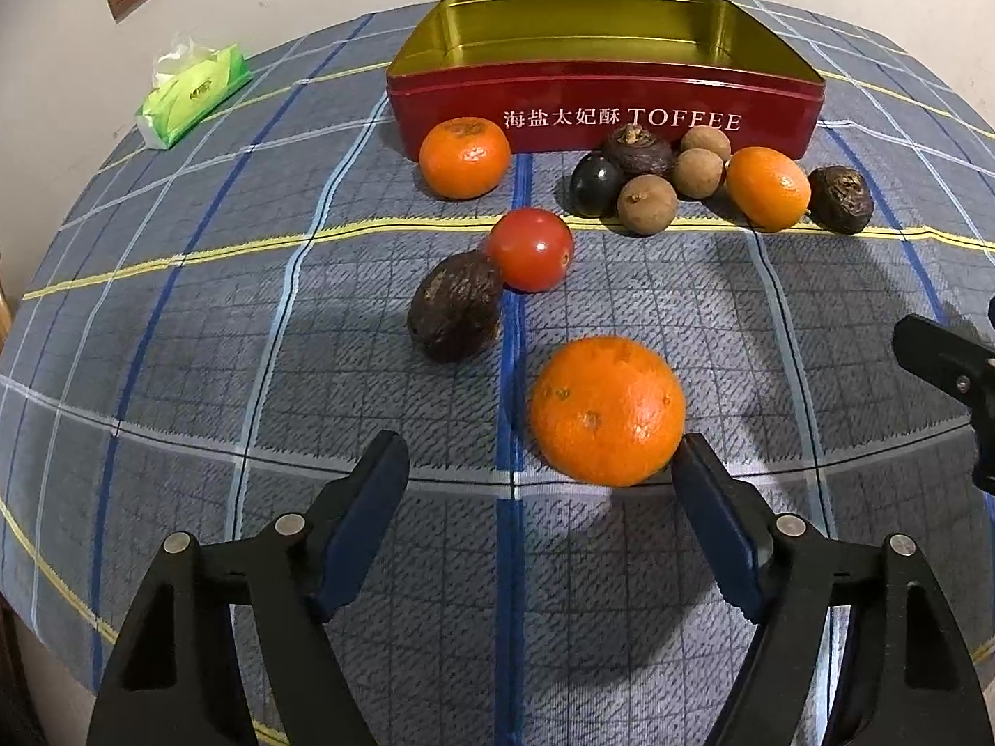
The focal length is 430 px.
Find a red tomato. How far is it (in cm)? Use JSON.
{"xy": [531, 249], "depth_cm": 14.4}
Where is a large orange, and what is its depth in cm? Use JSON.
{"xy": [605, 411], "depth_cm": 10.2}
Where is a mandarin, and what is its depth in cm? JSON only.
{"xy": [465, 157], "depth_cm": 16.9}
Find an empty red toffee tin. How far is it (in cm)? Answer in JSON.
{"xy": [600, 89], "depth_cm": 17.6}
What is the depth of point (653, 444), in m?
0.10
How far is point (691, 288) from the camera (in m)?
0.16
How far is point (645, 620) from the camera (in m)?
0.10
